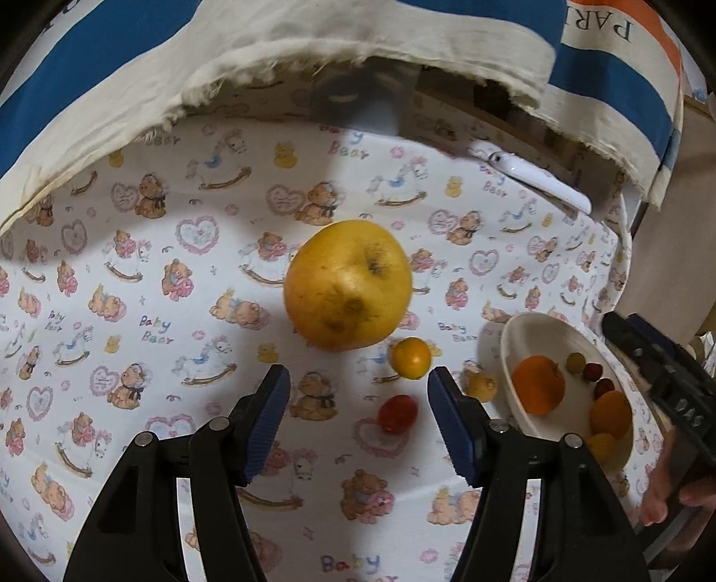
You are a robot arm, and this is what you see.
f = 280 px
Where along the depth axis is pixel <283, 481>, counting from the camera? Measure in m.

It's roughly 0.122 m from the lens.

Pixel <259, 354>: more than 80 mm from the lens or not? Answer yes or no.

yes

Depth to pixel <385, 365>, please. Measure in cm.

Maybe 20.2 cm.

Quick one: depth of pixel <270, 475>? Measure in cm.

Its depth is about 12.3 cm.

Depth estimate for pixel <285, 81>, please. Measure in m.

I'd say 0.211 m.

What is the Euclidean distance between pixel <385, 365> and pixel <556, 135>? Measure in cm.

About 52.3 cm, straight-line.

